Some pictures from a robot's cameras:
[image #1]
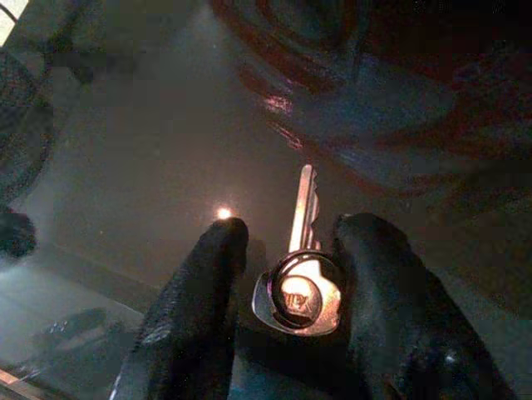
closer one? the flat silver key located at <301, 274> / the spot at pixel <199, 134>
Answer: the flat silver key located at <301, 274>
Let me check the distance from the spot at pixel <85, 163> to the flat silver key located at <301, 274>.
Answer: about 0.125 meters
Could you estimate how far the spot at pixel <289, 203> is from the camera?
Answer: about 0.128 meters
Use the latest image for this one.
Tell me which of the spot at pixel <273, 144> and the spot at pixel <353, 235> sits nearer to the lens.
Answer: the spot at pixel <353, 235>
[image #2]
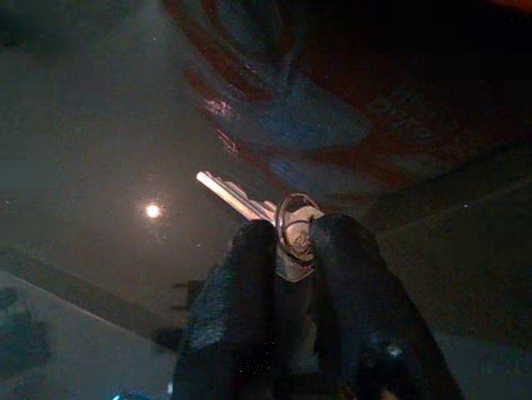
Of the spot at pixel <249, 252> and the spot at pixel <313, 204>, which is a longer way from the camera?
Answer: the spot at pixel <313, 204>
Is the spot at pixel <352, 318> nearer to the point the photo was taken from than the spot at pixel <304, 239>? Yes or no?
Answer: yes
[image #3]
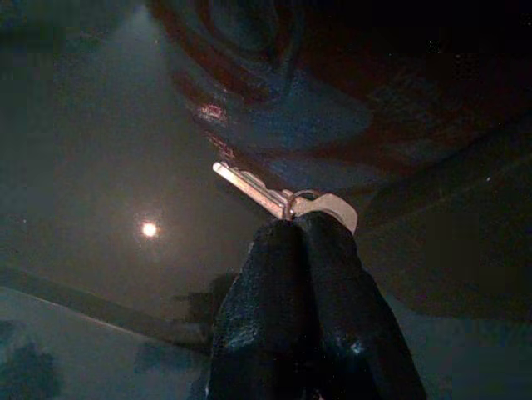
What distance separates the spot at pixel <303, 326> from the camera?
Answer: about 0.059 meters
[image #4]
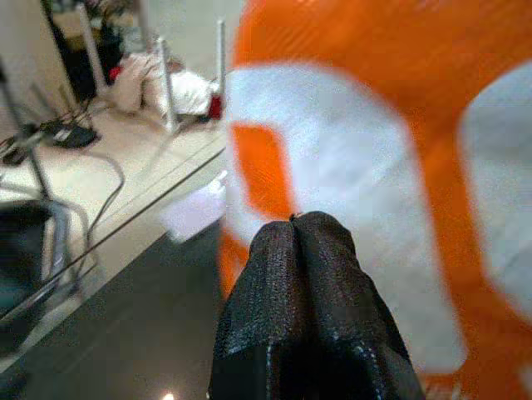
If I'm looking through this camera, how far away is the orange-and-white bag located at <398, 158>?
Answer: about 0.114 meters
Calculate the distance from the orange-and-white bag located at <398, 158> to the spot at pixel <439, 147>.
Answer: about 0.013 meters
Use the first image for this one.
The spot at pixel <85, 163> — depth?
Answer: about 0.161 meters
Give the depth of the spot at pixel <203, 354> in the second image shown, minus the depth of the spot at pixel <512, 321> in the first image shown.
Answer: -0.045 meters
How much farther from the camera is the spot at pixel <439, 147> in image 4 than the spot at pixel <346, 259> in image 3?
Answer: 0.035 meters
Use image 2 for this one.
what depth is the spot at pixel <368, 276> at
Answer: about 0.069 meters
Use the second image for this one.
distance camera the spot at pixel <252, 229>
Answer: about 0.088 meters
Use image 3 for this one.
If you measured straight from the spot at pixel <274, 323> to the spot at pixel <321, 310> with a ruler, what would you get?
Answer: about 0.009 meters
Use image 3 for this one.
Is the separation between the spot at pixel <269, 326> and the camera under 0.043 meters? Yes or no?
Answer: no
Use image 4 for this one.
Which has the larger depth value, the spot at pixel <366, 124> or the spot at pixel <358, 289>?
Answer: the spot at pixel <366, 124>
